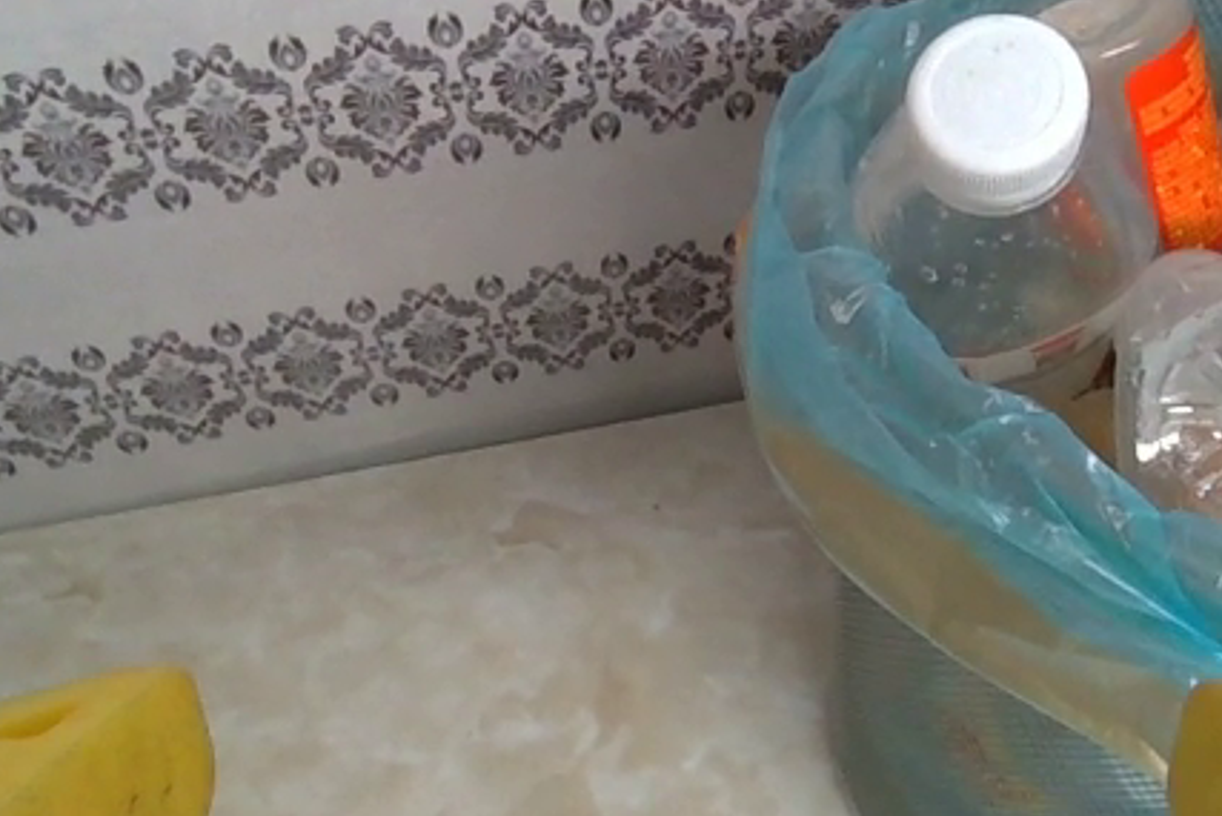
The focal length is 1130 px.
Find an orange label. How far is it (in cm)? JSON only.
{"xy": [1169, 90], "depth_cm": 32.2}
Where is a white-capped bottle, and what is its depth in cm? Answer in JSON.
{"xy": [983, 253], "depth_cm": 24.4}
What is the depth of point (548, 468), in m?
0.572
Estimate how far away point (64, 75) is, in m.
0.411
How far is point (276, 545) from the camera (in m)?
0.541
